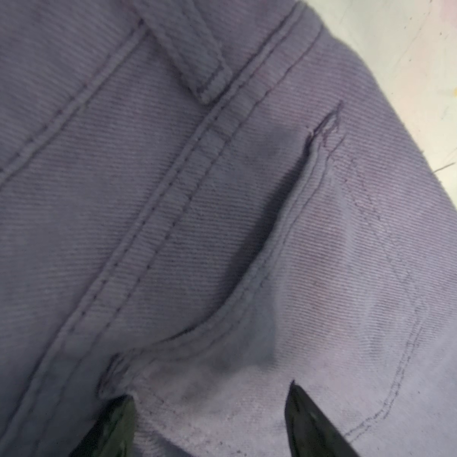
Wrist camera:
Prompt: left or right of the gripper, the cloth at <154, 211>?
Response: The cloth at <154, 211>? left.

